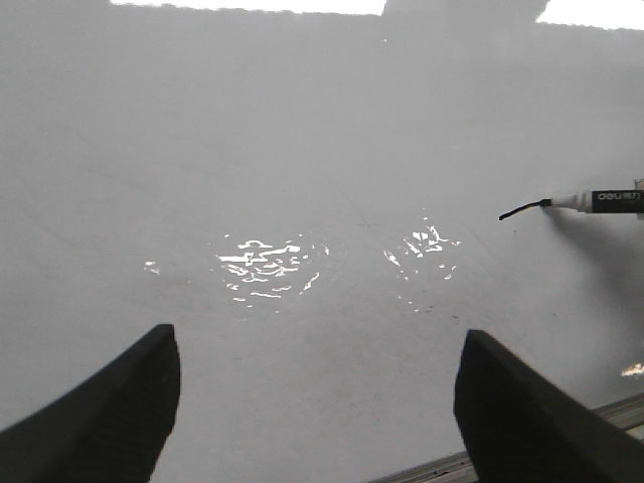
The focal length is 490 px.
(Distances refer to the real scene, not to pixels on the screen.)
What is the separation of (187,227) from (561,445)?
185 mm

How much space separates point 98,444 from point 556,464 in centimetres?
6.8

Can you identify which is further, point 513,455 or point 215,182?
point 215,182

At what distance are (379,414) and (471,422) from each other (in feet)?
0.551

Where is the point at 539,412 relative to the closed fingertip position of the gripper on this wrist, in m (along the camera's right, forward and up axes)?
(0.036, -0.035, 0.002)

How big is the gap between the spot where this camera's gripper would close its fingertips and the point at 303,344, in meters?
0.136

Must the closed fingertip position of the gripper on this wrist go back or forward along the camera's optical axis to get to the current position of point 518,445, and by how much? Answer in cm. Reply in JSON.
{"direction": "back", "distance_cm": 2.9}

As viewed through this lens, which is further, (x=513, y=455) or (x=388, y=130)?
(x=388, y=130)

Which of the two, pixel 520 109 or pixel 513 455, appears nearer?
pixel 513 455

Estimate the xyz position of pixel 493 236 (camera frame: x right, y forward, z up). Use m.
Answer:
(0.101, 0.294, -0.009)

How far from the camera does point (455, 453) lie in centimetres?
28.3

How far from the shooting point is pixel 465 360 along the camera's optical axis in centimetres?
11.2

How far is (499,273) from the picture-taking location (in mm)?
296

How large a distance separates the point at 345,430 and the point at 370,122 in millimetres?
161

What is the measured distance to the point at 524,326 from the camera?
30.3 cm

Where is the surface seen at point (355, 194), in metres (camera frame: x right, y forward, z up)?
(0.017, 0.260, 0.014)

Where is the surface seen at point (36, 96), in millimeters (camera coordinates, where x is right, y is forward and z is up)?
(-117, 205, 51)

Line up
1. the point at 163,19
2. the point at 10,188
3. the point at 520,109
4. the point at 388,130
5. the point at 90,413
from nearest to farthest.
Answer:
the point at 90,413 → the point at 10,188 → the point at 163,19 → the point at 388,130 → the point at 520,109

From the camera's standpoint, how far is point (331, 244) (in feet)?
0.835

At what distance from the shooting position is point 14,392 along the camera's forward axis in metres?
0.202

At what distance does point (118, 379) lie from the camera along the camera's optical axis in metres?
0.085

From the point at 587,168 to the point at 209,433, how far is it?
27.4cm

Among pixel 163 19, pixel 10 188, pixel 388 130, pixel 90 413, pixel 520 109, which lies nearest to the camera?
pixel 90 413

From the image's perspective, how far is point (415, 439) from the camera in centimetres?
27.3

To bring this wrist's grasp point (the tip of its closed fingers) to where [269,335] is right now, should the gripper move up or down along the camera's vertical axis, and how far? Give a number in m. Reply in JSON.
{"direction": "down", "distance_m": 0.023}

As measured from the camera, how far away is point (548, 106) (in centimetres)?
31.0

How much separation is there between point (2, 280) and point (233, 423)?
0.385 feet
